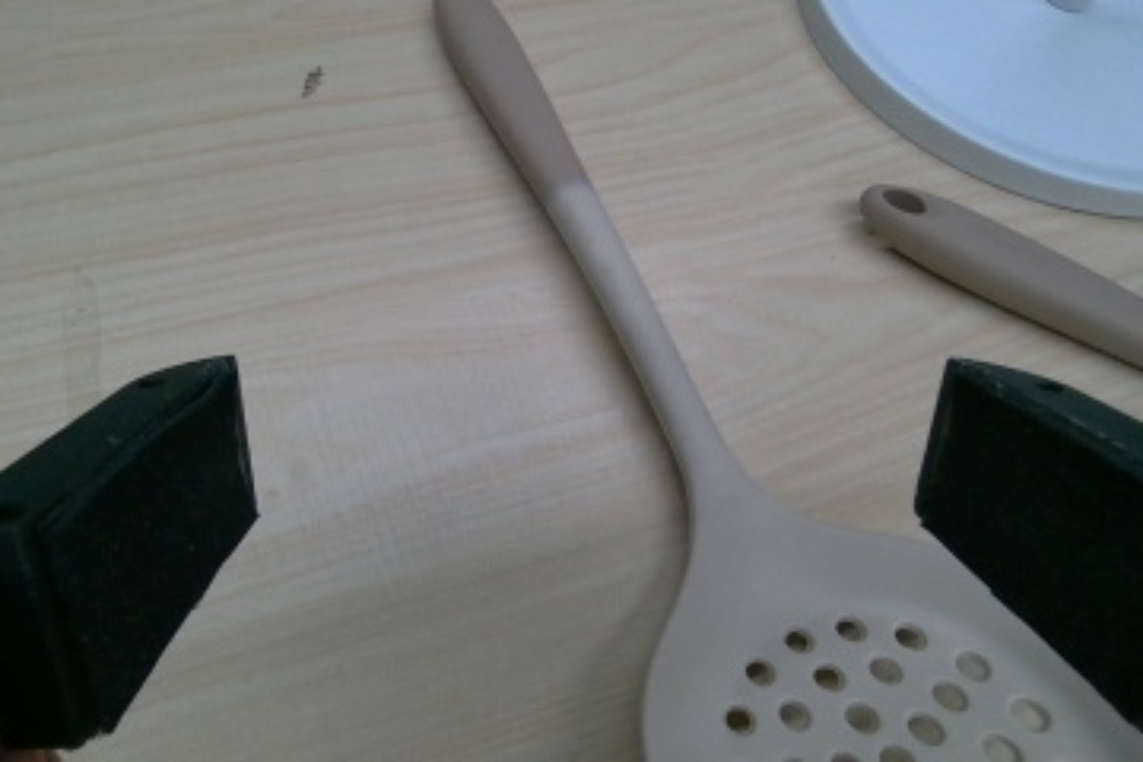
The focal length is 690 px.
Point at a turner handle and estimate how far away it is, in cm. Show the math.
Pixel: (960, 246)
Opposite edges: (1025, 314), (1057, 252)
Size in the image = √((1057 − 1025)² + (314 − 252)²) = 70 px
Physical size ≈ 2.2 cm
Depth = focal length × physical size / size in the image = 690 × 2.2 / 70 = 21.7 cm
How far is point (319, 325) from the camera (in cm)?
20.4
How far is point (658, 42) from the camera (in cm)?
26.8
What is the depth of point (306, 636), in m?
0.166
